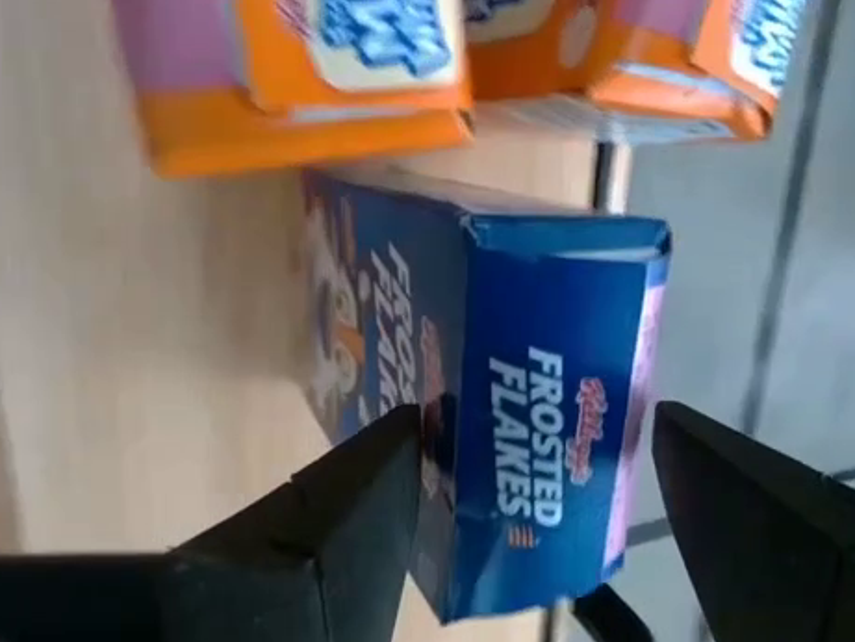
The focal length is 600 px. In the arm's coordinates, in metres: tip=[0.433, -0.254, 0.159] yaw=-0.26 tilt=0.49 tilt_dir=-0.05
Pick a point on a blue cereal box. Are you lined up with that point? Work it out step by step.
Blue cereal box: pixel (486, 294)
Where the gripper would land: (545, 428)
Error right in the image ≈ -0.017 m
Error up in the image ≈ 0.029 m
Image right, in the arm's axes = (cos(yaw), sin(yaw)) = (cos(-0.26), sin(-0.26)) = (0.966, -0.257)
Image up, in the arm's axes = (-sin(yaw), cos(yaw)) = (0.257, 0.966)
Move = error right * image right + error up * image up = -0.017 * (0.966, -0.257) + 0.029 * (0.257, 0.966) = (-0.009, 0.032) m
Goal = tip + move = (0.433, -0.254) + (-0.009, 0.032) = (0.424, -0.222) m
Length of the move = sqrt((-0.009)^2 + 0.032^2) = 0.033 m
Lined up (within 0.02 m)? 0.033 >= 0.02, so no
